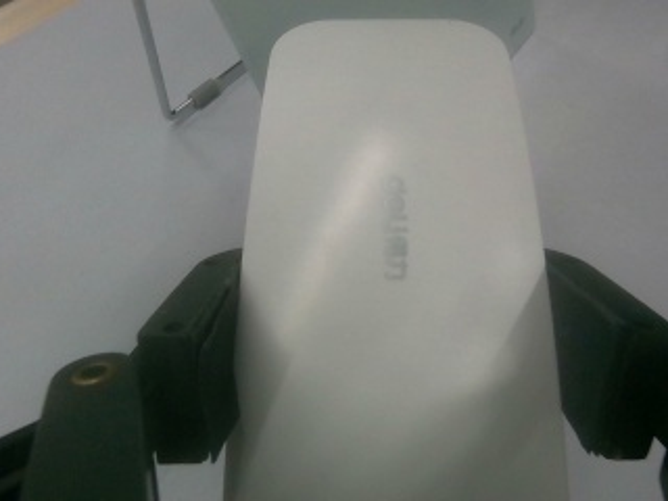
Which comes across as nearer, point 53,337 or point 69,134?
point 53,337

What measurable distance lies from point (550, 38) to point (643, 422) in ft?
0.975

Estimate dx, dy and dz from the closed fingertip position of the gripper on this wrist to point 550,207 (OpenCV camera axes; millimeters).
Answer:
(93, -27, 106)

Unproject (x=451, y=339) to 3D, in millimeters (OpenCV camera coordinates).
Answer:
(21, 16, 81)

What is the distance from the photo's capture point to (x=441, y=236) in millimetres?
86

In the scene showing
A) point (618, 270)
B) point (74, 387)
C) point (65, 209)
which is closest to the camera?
point (74, 387)

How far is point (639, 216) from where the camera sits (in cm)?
21.2

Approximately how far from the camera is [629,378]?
68 millimetres

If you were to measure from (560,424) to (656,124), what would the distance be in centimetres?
23.9

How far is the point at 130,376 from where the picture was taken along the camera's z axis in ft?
0.213

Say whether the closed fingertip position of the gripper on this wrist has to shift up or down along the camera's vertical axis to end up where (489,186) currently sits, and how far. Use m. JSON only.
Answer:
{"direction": "up", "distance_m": 0.019}

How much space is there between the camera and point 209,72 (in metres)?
0.306

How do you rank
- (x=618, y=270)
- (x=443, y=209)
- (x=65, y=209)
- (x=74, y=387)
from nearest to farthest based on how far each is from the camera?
(x=74, y=387)
(x=443, y=209)
(x=618, y=270)
(x=65, y=209)

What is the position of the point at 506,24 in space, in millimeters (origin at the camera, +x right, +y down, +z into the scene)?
(105, -138, 273)

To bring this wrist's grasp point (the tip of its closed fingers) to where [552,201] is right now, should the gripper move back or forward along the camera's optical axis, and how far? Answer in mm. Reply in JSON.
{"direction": "forward", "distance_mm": 108}

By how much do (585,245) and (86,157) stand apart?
272 mm

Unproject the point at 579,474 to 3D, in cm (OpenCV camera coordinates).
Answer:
(8.9, 8.1, 16.1)

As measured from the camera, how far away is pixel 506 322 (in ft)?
0.269

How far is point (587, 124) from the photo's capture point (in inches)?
9.80

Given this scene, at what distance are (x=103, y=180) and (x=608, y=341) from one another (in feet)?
0.842

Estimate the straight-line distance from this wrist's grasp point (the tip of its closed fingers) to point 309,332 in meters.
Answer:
0.036

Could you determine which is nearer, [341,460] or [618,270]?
[341,460]

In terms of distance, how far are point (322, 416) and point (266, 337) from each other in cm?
1.7

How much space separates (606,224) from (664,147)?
0.223ft

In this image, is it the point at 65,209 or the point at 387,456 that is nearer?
the point at 387,456

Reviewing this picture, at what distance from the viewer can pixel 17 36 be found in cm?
34.1

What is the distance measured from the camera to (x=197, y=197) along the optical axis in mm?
241
